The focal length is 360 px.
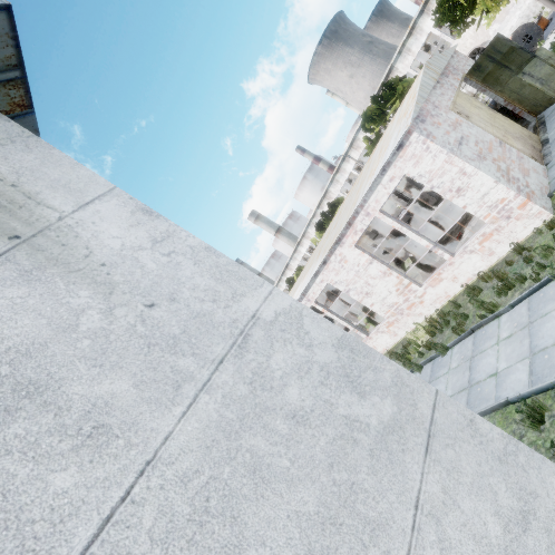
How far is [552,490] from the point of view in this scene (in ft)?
7.49

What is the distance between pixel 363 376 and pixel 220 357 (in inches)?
37.9

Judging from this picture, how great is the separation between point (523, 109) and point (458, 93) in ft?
14.8

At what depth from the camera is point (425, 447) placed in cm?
220

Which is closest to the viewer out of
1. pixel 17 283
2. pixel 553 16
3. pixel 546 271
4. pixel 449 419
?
pixel 17 283

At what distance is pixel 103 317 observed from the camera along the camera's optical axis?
209 cm

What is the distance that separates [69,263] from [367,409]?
2037 millimetres

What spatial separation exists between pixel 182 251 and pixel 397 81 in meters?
29.3

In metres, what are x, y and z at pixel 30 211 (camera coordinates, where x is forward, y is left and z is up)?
(2.36, 1.56, 0.42)

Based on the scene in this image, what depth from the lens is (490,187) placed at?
10438 millimetres

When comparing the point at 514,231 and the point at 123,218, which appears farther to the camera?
the point at 514,231

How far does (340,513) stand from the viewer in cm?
185

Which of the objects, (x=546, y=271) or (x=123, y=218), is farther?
(x=546, y=271)

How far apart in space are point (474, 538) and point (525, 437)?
6.14m

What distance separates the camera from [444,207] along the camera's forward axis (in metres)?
20.7

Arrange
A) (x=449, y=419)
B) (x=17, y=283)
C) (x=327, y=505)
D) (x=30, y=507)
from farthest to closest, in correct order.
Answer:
(x=449, y=419)
(x=17, y=283)
(x=327, y=505)
(x=30, y=507)

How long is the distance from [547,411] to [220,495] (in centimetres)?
728

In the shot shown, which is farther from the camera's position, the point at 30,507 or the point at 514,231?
the point at 514,231

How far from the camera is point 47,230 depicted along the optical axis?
7.58ft

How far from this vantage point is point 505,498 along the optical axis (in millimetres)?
2156

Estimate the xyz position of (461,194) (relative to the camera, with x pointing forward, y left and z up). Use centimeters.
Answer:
(1096, -587, 264)

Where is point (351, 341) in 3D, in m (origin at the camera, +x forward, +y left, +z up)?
(2.51, -0.53, -0.45)

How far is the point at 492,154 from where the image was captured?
447 inches
